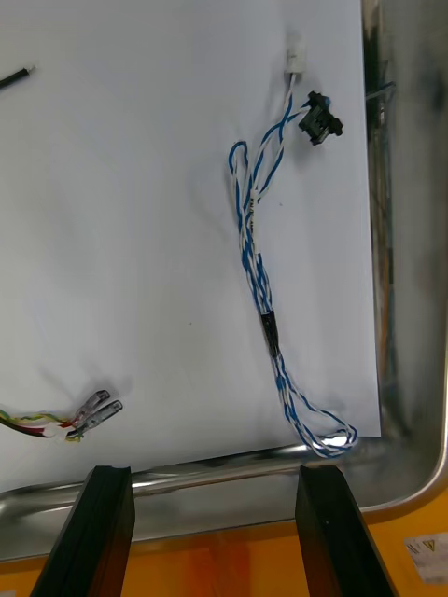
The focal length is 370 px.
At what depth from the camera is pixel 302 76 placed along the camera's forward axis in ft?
0.38

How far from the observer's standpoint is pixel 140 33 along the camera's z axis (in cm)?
11.1

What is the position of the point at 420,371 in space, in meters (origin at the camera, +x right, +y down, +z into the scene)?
(0.082, 0.029, 0.146)

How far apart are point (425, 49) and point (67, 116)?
11.2cm

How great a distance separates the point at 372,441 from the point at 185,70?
17.3 cm

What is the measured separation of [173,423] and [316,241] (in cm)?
10.5

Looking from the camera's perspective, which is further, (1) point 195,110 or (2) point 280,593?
(2) point 280,593

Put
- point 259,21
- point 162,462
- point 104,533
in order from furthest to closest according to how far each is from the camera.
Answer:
point 162,462 → point 259,21 → point 104,533

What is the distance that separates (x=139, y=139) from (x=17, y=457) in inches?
6.39

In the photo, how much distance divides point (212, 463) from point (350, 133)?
0.16 meters

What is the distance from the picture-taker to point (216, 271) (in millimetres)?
143

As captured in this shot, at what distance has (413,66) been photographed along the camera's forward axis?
0.362ft

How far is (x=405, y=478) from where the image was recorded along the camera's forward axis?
0.519 ft

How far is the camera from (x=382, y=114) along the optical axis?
0.398ft

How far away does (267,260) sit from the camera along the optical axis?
0.466 feet

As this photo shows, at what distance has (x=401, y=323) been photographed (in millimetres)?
148

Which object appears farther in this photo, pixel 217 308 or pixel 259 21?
pixel 217 308

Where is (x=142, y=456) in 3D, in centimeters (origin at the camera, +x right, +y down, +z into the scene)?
(-3.6, 7.8, 18.2)

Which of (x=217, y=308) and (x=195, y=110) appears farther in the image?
(x=217, y=308)

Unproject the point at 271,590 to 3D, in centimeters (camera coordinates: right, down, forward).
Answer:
(3.2, 17.1, 21.2)

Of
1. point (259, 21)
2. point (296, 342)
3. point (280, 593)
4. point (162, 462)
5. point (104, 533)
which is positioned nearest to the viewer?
point (104, 533)

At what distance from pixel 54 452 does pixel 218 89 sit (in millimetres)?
176

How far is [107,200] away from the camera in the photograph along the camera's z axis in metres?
0.13
